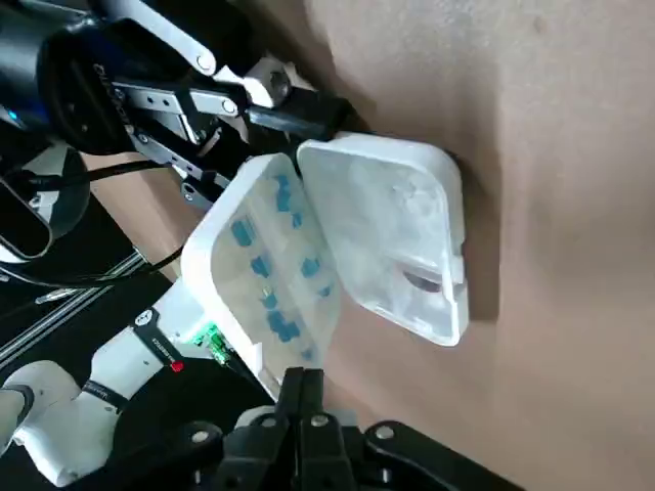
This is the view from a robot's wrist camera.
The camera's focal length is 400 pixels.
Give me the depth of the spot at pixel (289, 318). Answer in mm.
186 millimetres

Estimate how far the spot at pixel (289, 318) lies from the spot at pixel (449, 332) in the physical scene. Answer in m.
0.077 metres

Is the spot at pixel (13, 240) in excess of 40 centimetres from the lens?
No

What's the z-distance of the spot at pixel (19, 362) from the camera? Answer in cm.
117.2 centimetres

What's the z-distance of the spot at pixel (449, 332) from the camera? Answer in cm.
18.9 centimetres

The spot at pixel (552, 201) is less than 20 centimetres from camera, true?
Yes

